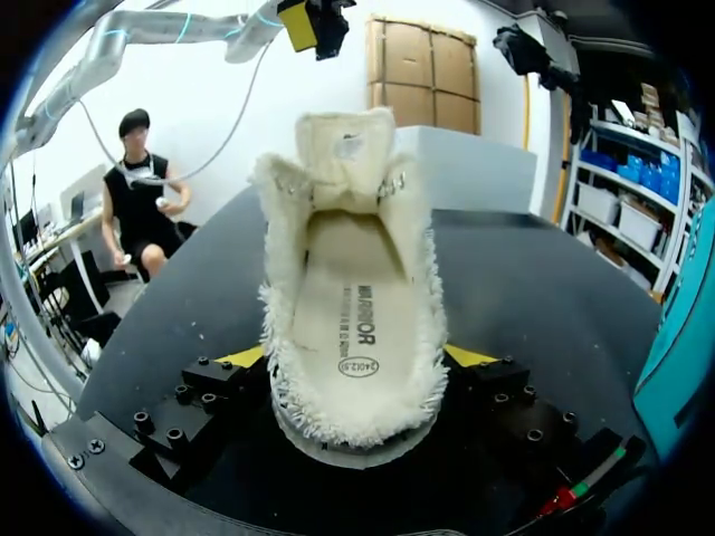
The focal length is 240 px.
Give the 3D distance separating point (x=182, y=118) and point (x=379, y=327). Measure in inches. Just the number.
74.7
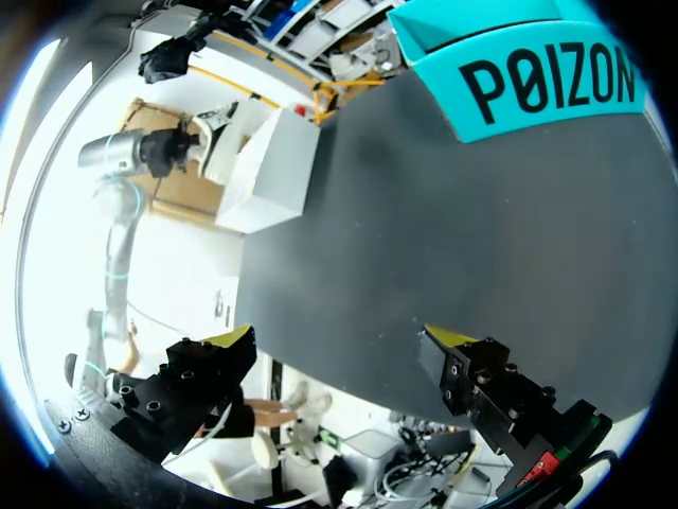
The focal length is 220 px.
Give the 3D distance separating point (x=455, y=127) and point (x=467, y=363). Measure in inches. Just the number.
11.7
